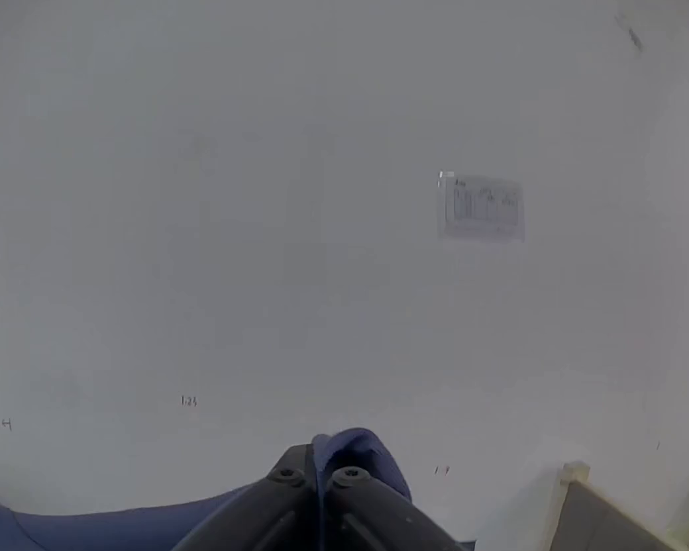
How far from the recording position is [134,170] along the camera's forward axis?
85.9 cm

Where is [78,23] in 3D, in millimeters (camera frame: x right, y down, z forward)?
(-927, -910, 912)

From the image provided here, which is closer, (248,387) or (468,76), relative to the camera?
(248,387)

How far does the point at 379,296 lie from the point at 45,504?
1.17 meters

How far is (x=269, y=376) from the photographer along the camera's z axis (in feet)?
2.68

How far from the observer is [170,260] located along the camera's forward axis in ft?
2.75

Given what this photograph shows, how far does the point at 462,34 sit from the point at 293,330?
0.96 meters

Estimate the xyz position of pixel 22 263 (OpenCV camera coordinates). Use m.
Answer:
(-0.931, -0.043, 0.825)

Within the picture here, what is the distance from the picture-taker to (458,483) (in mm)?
801

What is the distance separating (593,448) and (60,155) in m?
1.73

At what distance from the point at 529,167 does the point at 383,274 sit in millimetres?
488

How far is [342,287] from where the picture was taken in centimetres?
84.4

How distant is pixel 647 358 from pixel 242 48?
1.45 meters

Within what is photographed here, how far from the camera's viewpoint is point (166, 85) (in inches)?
34.88

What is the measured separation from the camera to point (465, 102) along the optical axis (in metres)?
0.90

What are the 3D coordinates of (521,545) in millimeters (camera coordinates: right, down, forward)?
(491, 727, 778)

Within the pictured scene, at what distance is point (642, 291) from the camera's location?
865 millimetres

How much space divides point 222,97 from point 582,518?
135.2 centimetres

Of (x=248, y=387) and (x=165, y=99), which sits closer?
(x=248, y=387)

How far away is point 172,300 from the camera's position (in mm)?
828
